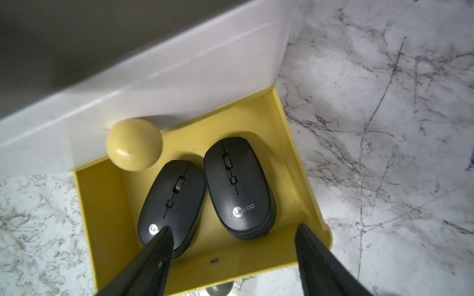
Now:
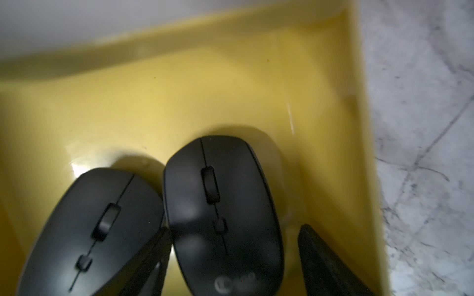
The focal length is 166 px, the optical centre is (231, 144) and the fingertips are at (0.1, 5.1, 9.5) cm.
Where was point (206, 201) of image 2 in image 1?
[225, 168]
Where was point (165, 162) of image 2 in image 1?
[204, 155]
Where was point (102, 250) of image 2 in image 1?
[178, 198]
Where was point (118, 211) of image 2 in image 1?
[184, 179]
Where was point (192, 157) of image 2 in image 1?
[217, 148]
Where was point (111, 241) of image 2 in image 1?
[181, 194]
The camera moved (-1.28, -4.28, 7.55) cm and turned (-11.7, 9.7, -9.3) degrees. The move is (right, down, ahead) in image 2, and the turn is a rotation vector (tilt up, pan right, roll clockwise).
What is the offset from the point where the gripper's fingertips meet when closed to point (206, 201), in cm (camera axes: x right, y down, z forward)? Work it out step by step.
Same point in image 1: (225, 168)
Lens distortion: small
Without the rotation = (225, 168) rotated by (11.7, -9.7, 9.3) degrees = (195, 131)
Shift in y = 131 - 201 = -70 px
Pixels from centre = 131 - 144 = -13 px
Depth = (focal length * move down - pixels from centre * move ahead) / shift = (166 * (-4.28) - (-13) * 7.55) / (-70) = (-710.48 - (-98.15)) / (-70) = -612.33 / (-70) = 8.7 cm
Right of the camera: about -1.3 cm
Down from the camera: about 2.8 cm
Offset = (right, down, depth) - fingertips = (-1.3, 2.8, 8.7) - (0.1, 5.1, 9.5) = (-1.4, -2.3, -0.8) cm
Would closing now pinch that exact spot? no
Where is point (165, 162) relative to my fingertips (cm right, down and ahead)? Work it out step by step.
Same point in image 1: (204, 155)
Lens distortion: small
Without the rotation = (204, 155) rotated by (11.7, -9.7, 9.3) degrees = (175, 114)
Shift in y = 114 - 162 = -48 px
Pixels from centre = 114 - 144 = -30 px
Depth = (focal length * move down - pixels from centre * move ahead) / shift = (166 * (-4.28) - (-30) * 7.55) / (-48) = (-710.48 - (-226.5)) / (-48) = -483.98 / (-48) = 10.1 cm
Right of the camera = (x - centre x) * depth / focal length = (165 - 231) * 10.1 / 166 = -4.0 cm
Down from the camera = (y - centre y) * depth / focal length = (162 - 144) * 10.1 / 166 = 1.1 cm
Offset = (right, down, depth) - fingertips = (-4.0, 1.1, 10.1) - (0.1, 5.1, 9.5) = (-4.1, -4.0, 0.6) cm
Would closing now pinch that exact spot? no
